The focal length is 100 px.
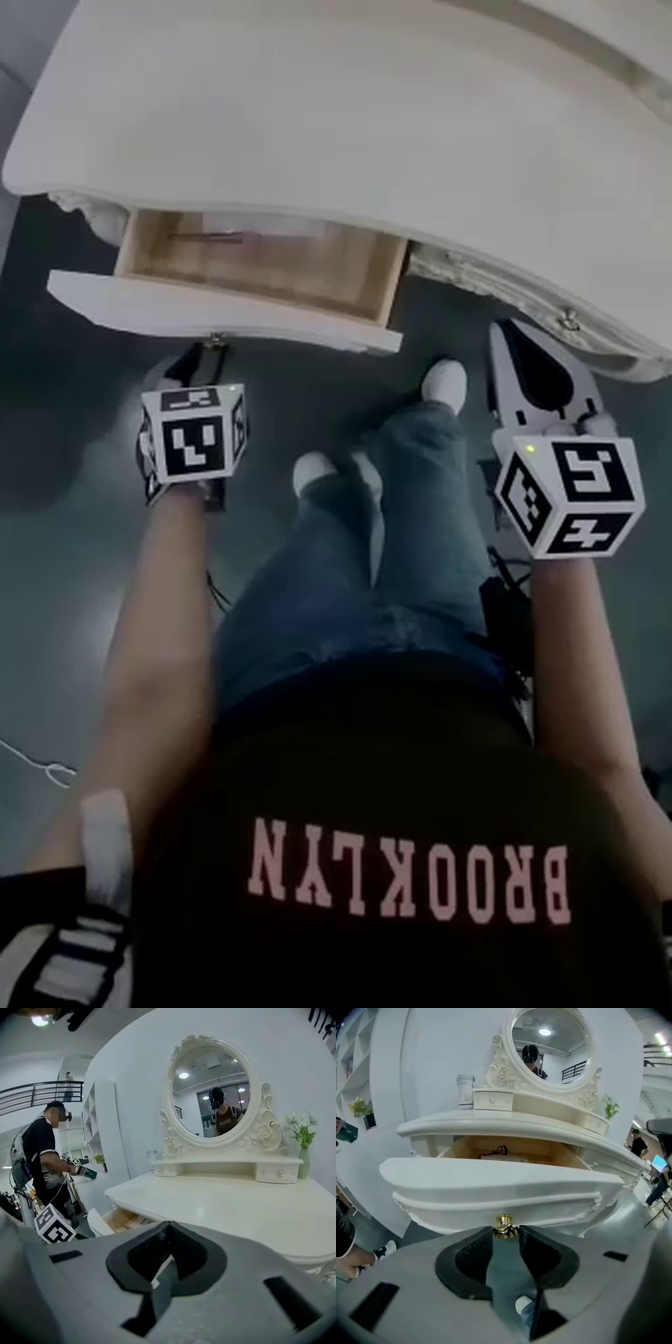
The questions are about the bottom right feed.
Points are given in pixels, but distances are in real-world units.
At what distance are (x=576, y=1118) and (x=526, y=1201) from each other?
63.6 centimetres

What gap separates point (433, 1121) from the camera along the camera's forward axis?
15.9cm

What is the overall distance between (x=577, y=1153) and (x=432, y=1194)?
12.23 inches

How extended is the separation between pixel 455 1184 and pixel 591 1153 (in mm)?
309

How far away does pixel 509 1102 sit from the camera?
37.4cm

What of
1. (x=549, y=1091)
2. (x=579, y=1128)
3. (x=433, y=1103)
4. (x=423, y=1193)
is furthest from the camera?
(x=433, y=1103)

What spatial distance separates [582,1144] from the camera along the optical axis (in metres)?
0.187

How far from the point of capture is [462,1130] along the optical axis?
16.4 centimetres

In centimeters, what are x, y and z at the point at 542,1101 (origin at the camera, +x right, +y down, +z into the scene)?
(18.4, -35.3, 38.4)

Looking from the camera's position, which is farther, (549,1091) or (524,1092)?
(549,1091)

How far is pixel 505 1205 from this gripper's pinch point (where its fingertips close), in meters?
0.020

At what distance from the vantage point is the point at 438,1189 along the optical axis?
9.9cm

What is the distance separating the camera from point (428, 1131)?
167mm

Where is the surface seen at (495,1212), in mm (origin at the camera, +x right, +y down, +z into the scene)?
(-11, 44, 114)

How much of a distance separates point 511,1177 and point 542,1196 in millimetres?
45

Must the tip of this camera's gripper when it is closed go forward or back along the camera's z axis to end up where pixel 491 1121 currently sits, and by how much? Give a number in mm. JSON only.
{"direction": "forward", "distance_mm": 48}

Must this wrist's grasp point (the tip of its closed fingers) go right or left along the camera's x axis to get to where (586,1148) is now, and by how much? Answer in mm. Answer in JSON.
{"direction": "right", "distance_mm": 196}

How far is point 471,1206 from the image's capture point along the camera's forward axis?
0.108 metres

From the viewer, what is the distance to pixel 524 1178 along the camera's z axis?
108 millimetres

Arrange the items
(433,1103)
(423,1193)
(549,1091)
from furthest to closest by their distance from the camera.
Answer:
(433,1103) > (549,1091) > (423,1193)

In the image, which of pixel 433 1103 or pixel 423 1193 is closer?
pixel 423 1193

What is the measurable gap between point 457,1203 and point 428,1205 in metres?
0.041

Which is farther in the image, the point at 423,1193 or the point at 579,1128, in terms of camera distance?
the point at 579,1128

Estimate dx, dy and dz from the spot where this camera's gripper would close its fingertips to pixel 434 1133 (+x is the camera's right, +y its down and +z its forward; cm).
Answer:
(-15.1, -14.2, 6.2)

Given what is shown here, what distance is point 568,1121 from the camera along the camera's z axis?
1.563ft

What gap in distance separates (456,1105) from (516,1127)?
55.5 centimetres

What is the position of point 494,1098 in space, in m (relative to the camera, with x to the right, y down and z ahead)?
(-0.041, -0.331, 0.359)
